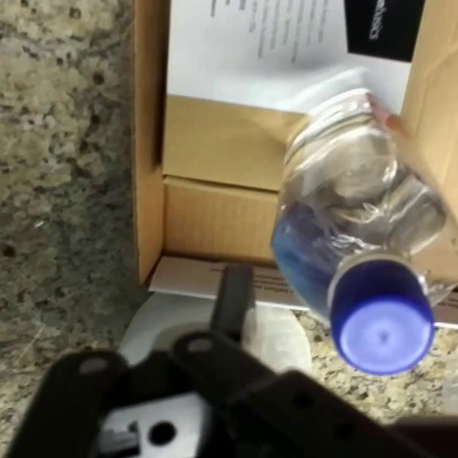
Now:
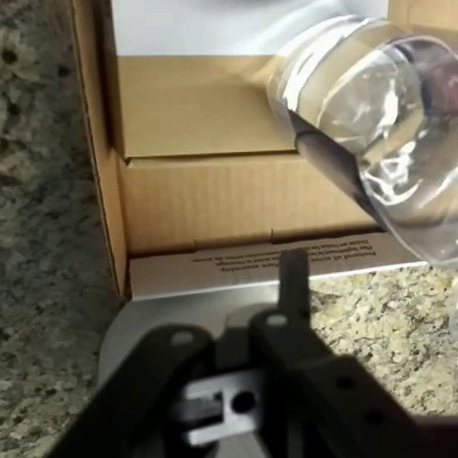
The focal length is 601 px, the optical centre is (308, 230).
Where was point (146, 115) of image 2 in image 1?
[183, 143]
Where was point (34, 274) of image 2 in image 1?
[90, 250]
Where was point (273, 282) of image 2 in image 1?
[269, 303]
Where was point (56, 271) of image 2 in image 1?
[106, 252]
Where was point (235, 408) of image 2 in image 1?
on the gripper
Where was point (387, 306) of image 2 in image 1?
hidden
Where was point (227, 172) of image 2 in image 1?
[254, 201]
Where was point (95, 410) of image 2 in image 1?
on the gripper
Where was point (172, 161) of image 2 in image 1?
[199, 184]
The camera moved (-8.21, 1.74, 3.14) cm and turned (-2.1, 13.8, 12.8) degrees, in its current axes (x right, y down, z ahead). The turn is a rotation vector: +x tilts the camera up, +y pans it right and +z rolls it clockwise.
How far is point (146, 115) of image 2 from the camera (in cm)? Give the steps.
In image 1: (183, 143)
Lens distortion: small
Corrected for the turn = (183, 143) rotated by (2.1, -13.8, -12.8) degrees = (0, 162)
Shift in x = 0 - 146 = -146 px
Pixels from centre = 0 - 308 = -308 px
Depth = (focal length * move right - pixels from centre * move ahead) / shift = (601 * (-8.21) - (-308) * 3.14) / (-146) = (-4934.21 - (-967.12)) / (-146) = -3967.09 / (-146) = 27.2 cm
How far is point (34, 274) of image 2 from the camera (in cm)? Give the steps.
In image 1: (90, 250)
Lens distortion: small
Corrected for the turn = (90, 250) rotated by (2.1, -13.8, -12.8) degrees = (-82, 301)
Shift in x = -82 - 34 = -116 px
Pixels from centre = -82 - 308 = -390 px
Depth = (focal length * move right - pixels from centre * move ahead) / shift = (601 * (-8.21) - (-390) * 3.14) / (-116) = (-4934.21 - (-1224.6)) / (-116) = -3709.61 / (-116) = 32.0 cm
